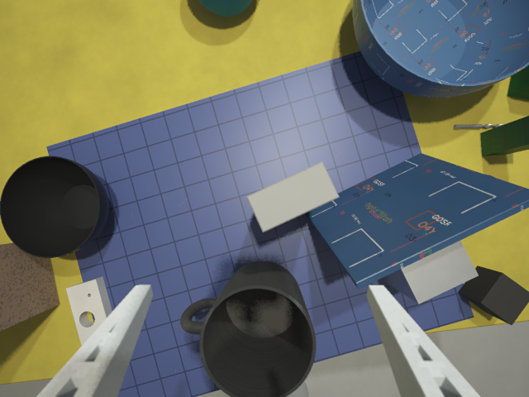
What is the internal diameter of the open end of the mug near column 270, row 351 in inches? 3.4
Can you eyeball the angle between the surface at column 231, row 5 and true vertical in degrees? 9
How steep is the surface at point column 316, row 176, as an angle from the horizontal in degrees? 0
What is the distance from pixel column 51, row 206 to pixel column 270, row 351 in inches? 11.6
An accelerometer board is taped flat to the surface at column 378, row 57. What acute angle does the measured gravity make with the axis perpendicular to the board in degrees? 87
